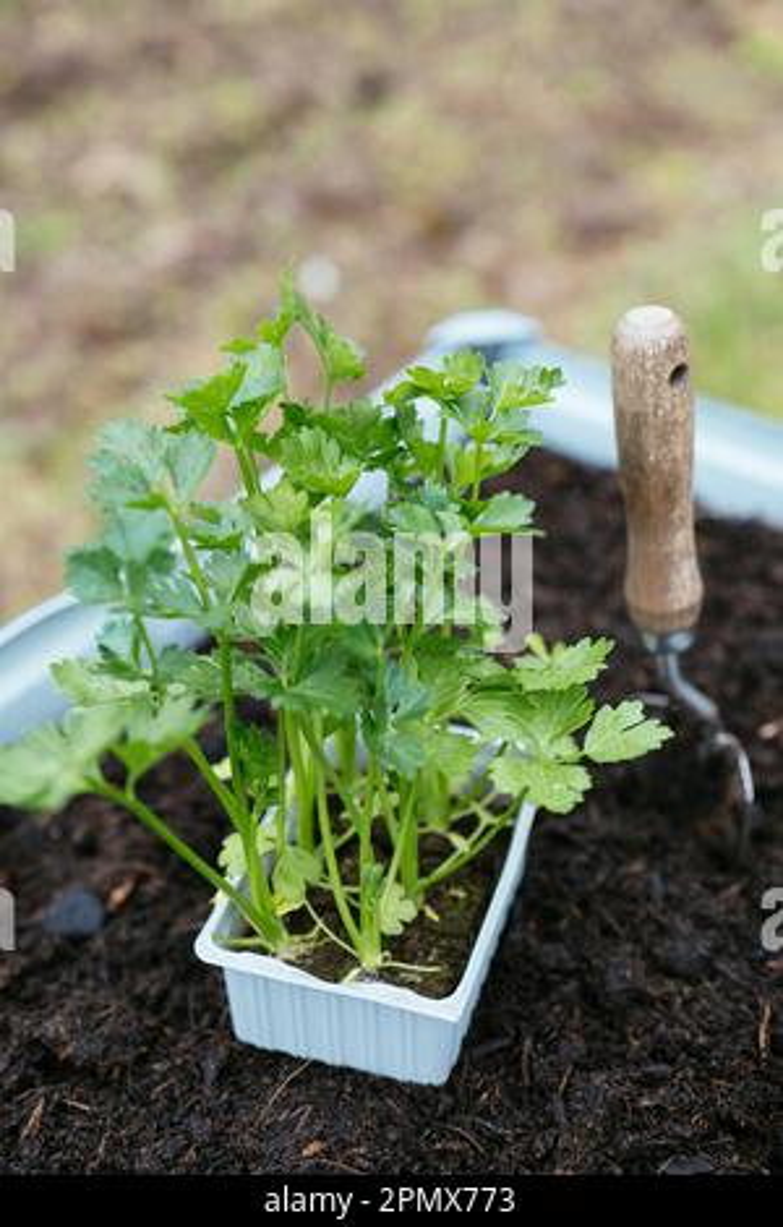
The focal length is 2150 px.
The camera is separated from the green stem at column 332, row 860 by 30.5 inches.
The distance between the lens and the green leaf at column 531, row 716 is 29.4 inches.
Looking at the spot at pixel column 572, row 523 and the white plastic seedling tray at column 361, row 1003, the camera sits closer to the white plastic seedling tray at column 361, row 1003.
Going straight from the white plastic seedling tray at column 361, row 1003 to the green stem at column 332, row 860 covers 2.0 inches.
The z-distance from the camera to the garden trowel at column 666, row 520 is 32.9 inches.
